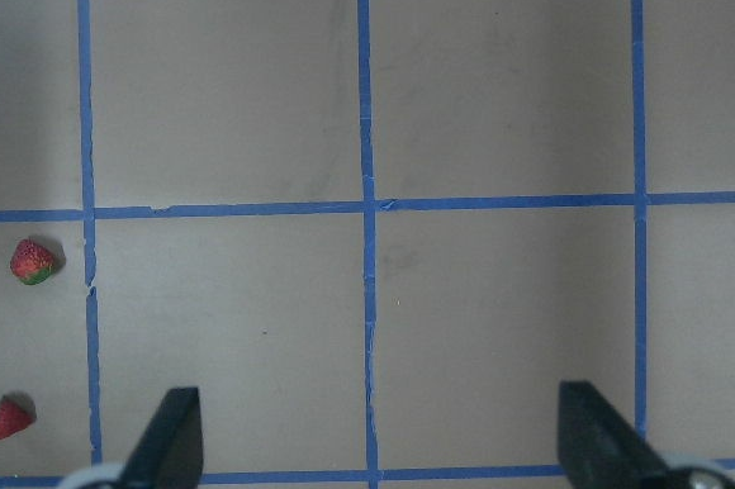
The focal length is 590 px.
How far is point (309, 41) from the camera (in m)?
0.507
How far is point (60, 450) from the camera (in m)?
0.516
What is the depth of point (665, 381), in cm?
51.3
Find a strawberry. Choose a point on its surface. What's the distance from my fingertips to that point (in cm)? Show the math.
Where the fingertips would meet: at (375, 398), depth ≈ 16.0 cm
Strawberry: at (32, 261), depth ≈ 48.4 cm
Forward = object depth − fingertip depth = 48.4 − 16.0 = 32.4 cm
Right of the fingertips ≈ -25.8 cm
Down from the fingertips ≈ 0.4 cm
Distance = √(forward² + right² + down²) = √(32.4² + (-25.8)² + 0.4²) = 41.4 cm
